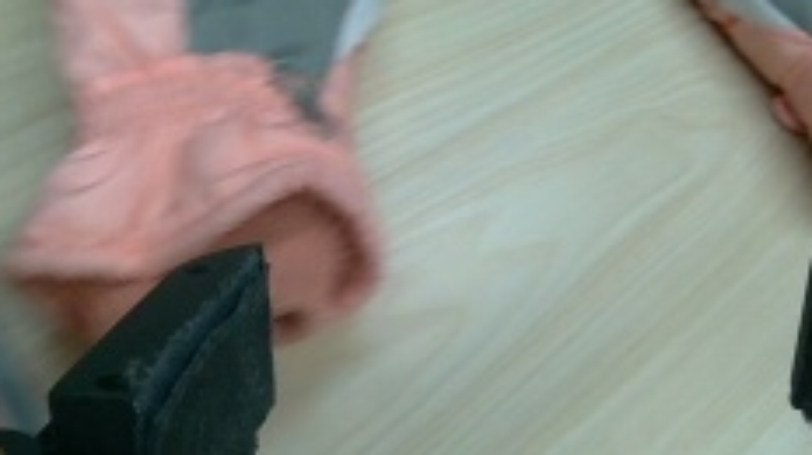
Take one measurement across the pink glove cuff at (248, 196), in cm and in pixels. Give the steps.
True span: about 7.9 cm
Edges: (44, 193), (370, 199)
Span in the image = sqrt((370 - 44)^2 + (199 - 193)^2) = 326 px
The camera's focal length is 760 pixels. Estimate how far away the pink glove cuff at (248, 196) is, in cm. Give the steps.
Distance = focal length * true span / span in the image = 760 * 7.9 / 326 = 18.4 cm
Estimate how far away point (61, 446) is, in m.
0.066
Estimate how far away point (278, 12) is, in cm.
22.7
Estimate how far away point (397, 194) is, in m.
0.254
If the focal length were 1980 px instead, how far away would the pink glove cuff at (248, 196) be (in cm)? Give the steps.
Distance = focal length * true span / span in the image = 1980 * 7.9 / 326 = 48.0 cm
